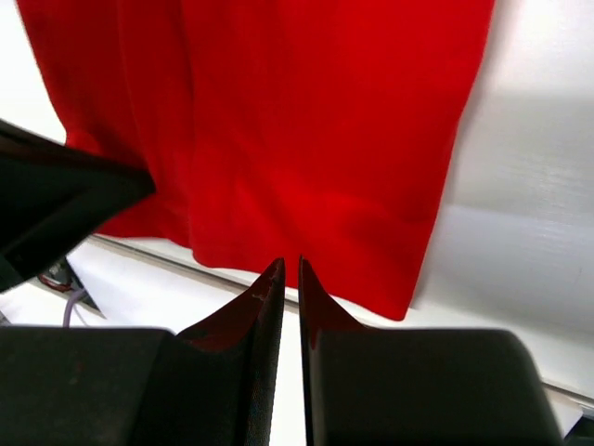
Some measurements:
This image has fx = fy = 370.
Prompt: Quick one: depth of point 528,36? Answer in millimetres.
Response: 112 millimeters

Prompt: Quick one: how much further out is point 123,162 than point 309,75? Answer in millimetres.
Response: 66 millimeters

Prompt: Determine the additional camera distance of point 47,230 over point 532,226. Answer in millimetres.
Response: 30 millimeters

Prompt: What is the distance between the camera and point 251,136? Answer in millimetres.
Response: 173 millimeters

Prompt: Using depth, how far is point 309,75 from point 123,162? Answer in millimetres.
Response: 129 millimeters

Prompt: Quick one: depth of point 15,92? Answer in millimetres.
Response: 249 millimeters

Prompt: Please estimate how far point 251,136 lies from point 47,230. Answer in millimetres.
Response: 110 millimeters

